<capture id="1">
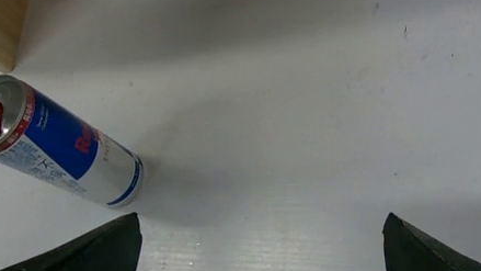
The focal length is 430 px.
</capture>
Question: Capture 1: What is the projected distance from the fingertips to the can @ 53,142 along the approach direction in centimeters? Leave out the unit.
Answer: 11.1

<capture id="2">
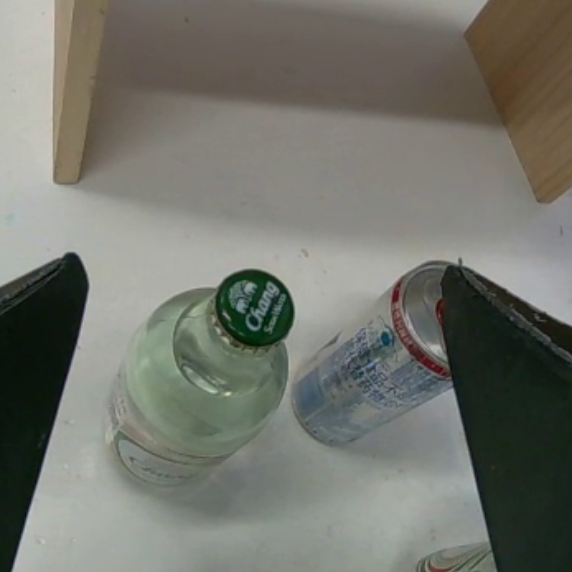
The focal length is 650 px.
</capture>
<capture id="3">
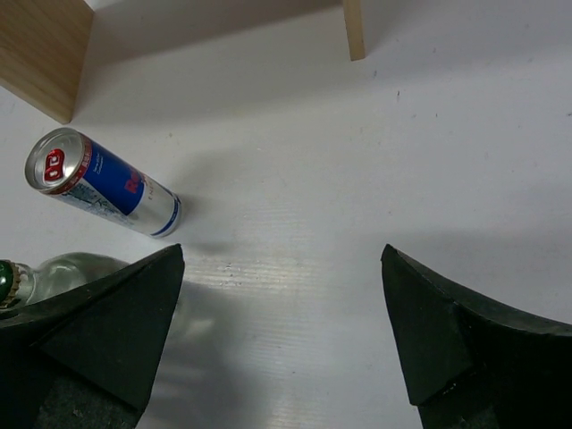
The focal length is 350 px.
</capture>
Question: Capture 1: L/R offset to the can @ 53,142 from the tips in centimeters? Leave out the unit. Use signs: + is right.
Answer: -13.9

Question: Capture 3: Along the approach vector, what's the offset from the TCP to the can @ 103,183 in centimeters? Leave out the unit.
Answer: 10.6

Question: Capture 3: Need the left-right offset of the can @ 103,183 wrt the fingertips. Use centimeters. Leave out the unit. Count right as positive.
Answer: -14.1

